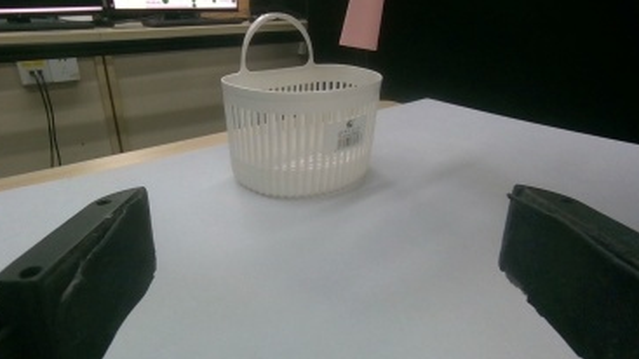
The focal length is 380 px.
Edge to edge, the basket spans 14 centimetres.
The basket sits 31 centimetres from the camera.
